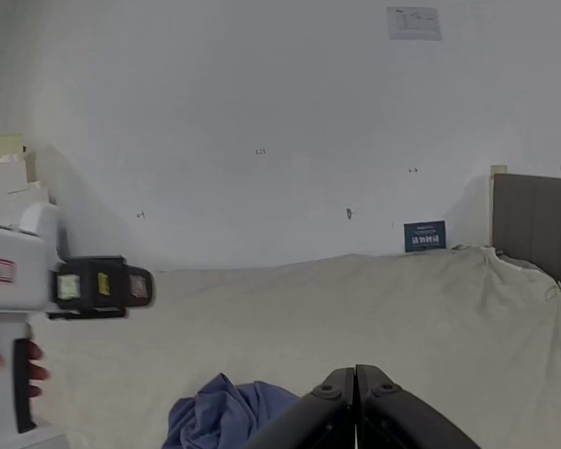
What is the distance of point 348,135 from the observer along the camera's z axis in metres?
1.153

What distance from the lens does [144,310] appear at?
35.73 inches

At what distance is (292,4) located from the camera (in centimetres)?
109.9

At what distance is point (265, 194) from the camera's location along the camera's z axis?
4.163 ft

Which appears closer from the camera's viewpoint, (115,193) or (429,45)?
(429,45)

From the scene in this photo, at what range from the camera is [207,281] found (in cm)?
113.9

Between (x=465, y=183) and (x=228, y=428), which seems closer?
(x=228, y=428)

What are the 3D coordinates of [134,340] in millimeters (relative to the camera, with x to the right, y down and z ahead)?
(-398, 288, 717)

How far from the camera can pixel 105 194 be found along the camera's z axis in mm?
1455

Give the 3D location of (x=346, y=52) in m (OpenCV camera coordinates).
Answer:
(0.231, -0.702, 1.093)

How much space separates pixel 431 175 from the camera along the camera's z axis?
3.625 ft

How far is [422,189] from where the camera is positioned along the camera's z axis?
44.19 inches

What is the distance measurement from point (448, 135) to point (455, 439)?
1258 mm

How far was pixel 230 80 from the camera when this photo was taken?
121.7 cm

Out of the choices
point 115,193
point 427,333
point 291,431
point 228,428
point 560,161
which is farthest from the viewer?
point 115,193

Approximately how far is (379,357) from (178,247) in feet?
3.671

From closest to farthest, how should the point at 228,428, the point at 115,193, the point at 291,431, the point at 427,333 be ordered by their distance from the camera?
the point at 291,431, the point at 228,428, the point at 427,333, the point at 115,193

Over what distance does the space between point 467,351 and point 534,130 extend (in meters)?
1.115

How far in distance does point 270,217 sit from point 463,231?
821 millimetres

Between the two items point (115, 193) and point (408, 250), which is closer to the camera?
point (408, 250)

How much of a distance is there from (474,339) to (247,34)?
1361 millimetres

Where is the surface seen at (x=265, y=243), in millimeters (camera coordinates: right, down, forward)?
(-68, 81, 1304)

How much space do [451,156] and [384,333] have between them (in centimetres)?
84.7
